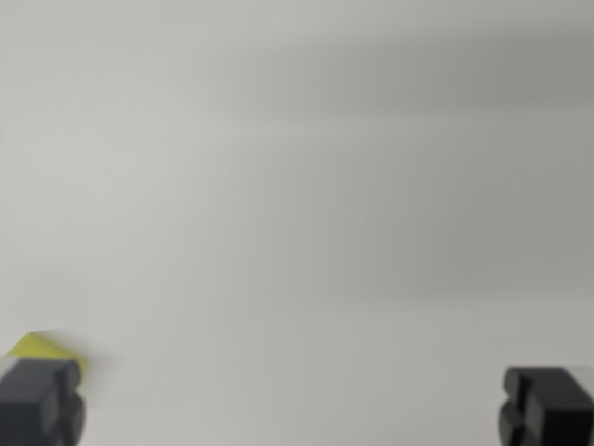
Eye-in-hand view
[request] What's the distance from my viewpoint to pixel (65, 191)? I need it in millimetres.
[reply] Close to 413 millimetres.
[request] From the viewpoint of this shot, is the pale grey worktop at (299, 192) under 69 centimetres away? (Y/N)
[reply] Y.
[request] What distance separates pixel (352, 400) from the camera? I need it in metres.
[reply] I'd say 0.461 metres.
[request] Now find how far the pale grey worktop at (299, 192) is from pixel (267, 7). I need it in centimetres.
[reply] The distance is about 13.5 centimetres.
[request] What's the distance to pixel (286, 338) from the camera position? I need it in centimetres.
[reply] 44.7 centimetres or so.
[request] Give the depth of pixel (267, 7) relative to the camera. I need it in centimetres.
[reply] I'd say 38.5 centimetres.
